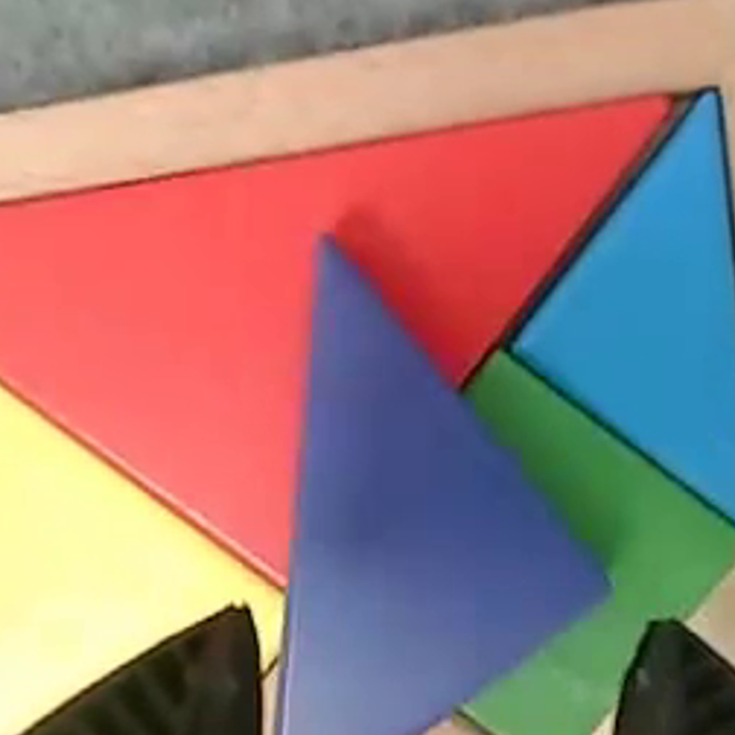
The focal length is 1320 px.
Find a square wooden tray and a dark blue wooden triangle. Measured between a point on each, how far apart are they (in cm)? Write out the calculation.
Square wooden tray: pixel (281, 109), depth ~ 14.9 cm
Dark blue wooden triangle: pixel (409, 538), depth ~ 15.0 cm
Gap in the image plane ~ 5.0 cm
Depth gap = 15.0 - 14.9 = 0.1 cm
Total distance = sqrt(gap in the image plane**2 + depth gap**2) = sqrt(5.0**2 + 0.1**2) = 5.0 cm
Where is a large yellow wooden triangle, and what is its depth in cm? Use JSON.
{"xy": [1, 538], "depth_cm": 16.2}
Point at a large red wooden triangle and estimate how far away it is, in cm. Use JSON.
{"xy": [193, 304], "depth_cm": 15.4}
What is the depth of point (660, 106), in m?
0.14
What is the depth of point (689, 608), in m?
0.15
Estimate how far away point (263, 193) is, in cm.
15.1
